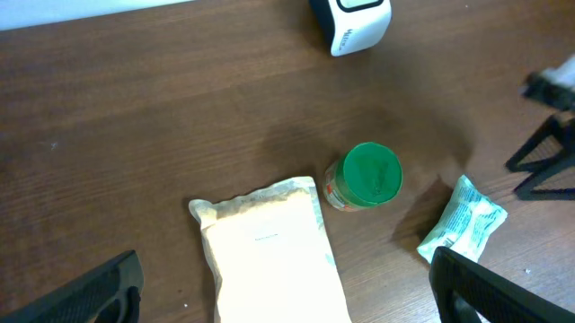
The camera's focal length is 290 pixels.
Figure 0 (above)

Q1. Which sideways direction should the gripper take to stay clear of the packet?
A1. Left.

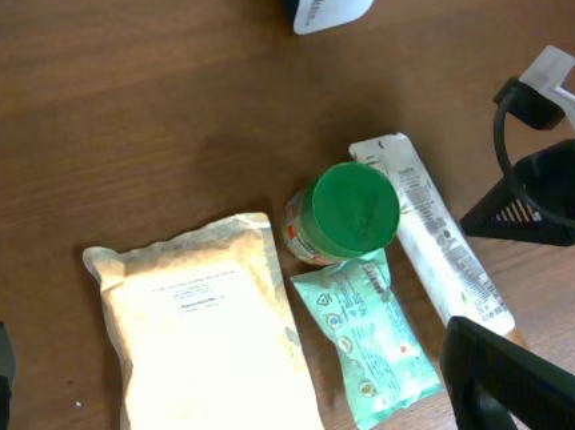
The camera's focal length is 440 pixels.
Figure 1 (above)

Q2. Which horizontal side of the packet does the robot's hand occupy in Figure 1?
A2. Right.

